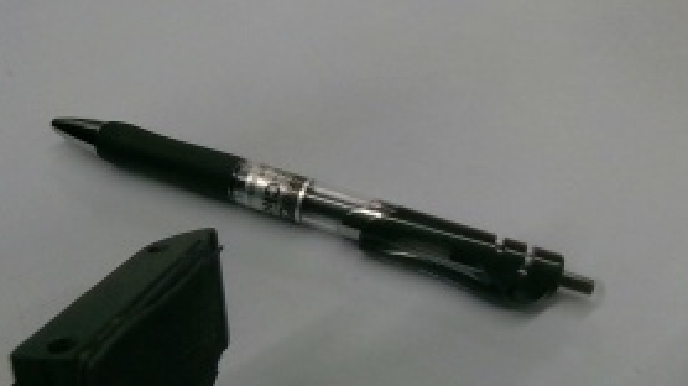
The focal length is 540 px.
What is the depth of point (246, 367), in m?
0.120
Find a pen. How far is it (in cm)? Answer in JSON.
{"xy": [511, 273], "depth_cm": 13.0}
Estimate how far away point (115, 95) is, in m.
0.159
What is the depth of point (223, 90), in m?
0.164
